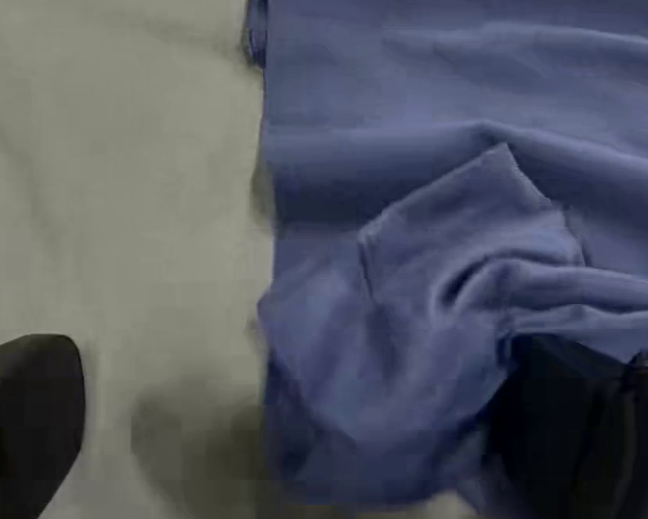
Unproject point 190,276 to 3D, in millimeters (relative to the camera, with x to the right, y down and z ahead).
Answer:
(-38, 6, 127)

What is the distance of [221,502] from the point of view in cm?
10.4

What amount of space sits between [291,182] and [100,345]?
0.246ft

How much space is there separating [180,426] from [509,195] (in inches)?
5.03

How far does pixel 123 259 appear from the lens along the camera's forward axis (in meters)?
0.13

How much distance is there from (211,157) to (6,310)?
0.09 meters

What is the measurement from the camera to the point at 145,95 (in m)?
0.16

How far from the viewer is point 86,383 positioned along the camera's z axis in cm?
11.9

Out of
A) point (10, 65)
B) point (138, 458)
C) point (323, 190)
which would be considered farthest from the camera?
point (10, 65)

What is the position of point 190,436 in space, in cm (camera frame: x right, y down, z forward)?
(-3.3, 4.8, 11.1)

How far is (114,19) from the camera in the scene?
179 millimetres

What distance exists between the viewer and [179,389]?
0.12 metres

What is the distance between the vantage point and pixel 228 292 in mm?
125

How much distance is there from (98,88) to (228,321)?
117 mm

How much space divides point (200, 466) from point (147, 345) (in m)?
0.04

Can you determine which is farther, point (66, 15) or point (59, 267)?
point (66, 15)

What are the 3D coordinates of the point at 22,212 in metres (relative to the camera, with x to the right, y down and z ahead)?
(-0.110, -0.011, 0.140)

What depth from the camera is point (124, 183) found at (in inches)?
5.56

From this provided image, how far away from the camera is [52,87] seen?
0.16 meters

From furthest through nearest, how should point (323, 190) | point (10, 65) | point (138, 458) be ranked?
point (10, 65) > point (323, 190) > point (138, 458)

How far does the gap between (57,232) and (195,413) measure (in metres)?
0.08

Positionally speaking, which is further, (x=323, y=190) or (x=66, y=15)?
(x=66, y=15)
